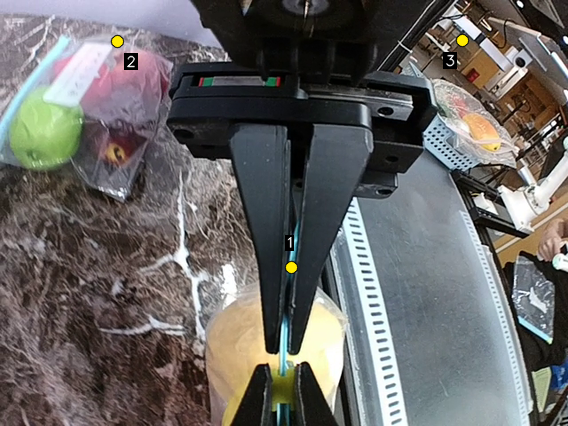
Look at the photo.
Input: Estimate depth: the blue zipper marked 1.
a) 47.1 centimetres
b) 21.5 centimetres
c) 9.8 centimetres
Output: c)
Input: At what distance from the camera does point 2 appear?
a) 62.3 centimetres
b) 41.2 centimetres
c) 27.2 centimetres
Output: c)
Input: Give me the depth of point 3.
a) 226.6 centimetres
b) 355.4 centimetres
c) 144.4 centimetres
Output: b)
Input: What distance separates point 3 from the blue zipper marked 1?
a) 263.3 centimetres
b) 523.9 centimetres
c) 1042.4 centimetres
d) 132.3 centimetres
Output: b)
